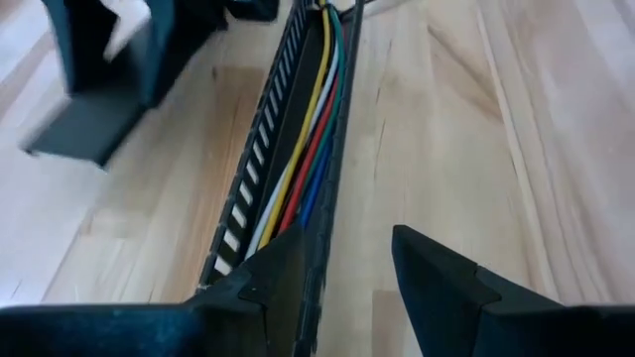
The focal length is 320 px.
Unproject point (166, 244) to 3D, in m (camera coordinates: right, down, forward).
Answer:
(-0.095, 0.039, 0.198)

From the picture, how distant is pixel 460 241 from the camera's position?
189 millimetres

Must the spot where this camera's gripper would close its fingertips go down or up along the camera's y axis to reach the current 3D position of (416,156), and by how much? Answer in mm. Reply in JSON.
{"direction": "up", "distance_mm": 36}

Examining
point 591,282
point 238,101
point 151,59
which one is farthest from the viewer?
point 238,101

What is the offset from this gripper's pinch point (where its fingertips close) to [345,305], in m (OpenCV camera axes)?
(0.004, 0.049, 0.065)

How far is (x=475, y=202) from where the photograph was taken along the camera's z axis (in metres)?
0.201

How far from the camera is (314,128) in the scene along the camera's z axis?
0.236m

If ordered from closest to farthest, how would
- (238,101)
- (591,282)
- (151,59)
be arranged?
(591,282), (151,59), (238,101)

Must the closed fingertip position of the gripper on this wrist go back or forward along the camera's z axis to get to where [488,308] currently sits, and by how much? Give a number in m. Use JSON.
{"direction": "back", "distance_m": 0.053}

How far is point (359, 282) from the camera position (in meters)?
0.181

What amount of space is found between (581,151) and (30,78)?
0.445 m

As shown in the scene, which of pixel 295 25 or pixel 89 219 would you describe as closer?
pixel 89 219

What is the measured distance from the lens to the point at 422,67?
264mm

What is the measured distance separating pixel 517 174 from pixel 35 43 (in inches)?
17.16

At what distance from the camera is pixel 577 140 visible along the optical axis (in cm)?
22.1

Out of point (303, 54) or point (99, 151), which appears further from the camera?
point (303, 54)

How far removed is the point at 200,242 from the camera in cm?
19.8

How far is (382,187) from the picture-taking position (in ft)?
0.689

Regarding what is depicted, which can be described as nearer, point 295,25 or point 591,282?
point 591,282

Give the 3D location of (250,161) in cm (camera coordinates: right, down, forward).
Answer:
(-4.2, -1.2, 19.2)

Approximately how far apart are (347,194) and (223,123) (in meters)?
0.111

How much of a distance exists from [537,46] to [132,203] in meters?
0.342

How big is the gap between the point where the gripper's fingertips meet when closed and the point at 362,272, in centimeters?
8.2

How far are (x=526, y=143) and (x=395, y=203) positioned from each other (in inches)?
4.17

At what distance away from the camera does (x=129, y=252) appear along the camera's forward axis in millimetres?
196

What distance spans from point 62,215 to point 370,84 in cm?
23.9

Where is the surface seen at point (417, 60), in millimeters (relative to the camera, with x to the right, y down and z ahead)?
(81, -101, 269)
